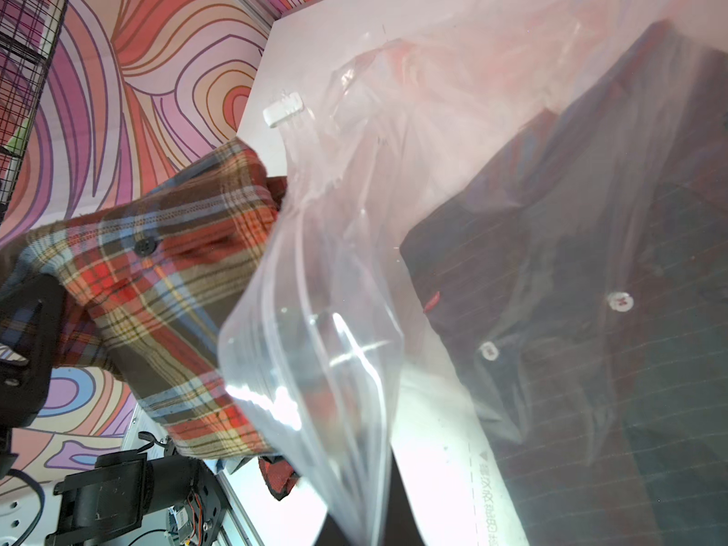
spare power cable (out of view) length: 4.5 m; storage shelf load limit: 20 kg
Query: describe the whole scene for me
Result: a robot workspace is set up with clothing and clear plastic packaging on and around a white surface. some of the clothing is under the plastic, and black mechanical parts show along the left side. a colorful swirly pattern fills the background.
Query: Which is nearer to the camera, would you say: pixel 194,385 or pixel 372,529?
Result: It looks like pixel 372,529 is nearer.
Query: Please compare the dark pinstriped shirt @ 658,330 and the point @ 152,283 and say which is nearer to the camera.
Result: Looks like the dark pinstriped shirt.
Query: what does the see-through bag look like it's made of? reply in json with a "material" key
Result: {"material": "plastic"}
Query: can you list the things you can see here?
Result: there's a clear plastic bag, a plaid garment, a dark striped garment with pale buttons, a white surface, some black robot parts, a black wire grid and a swirly patterned backdrop.
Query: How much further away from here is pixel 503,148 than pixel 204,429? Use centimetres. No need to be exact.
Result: Estimated 3 cm.
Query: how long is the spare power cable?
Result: the spare power cable is 4.5 m long.
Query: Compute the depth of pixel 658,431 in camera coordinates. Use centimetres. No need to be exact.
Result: Approximately 16 cm.
